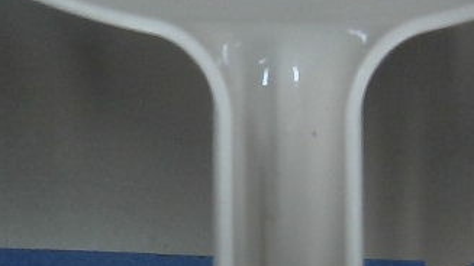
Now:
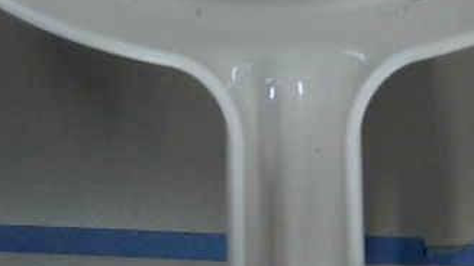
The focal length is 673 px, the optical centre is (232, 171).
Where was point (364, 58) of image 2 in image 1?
moved
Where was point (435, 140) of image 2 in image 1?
[436, 171]
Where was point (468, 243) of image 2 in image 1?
out of view
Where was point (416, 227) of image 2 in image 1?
[417, 252]
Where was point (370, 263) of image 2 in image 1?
out of view
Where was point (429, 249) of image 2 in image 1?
out of view
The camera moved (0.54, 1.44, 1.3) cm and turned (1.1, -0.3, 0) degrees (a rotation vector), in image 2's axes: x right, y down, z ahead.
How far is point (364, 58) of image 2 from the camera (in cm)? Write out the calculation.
In image 1: it moved, so can't triangulate
Depth by eye: about 14.8 cm
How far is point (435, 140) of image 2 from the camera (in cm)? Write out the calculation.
In image 1: (436, 171)
Lens distortion: small
With the camera's turn undone = (436, 171) rotated by (-1.1, 0.3, 0) degrees = (440, 184)
Disparity in y = 184 - 140 = 44 px
Pixels from centre = 184 - 171 = 13 px
Depth = (focal length * move down - pixels from centre * move ahead) / disparity = (673 * 1.44 - 13 * 1.3) / 44 = (969.12 - 16.9) / 44 = 952.22 / 44 = 21.6 cm
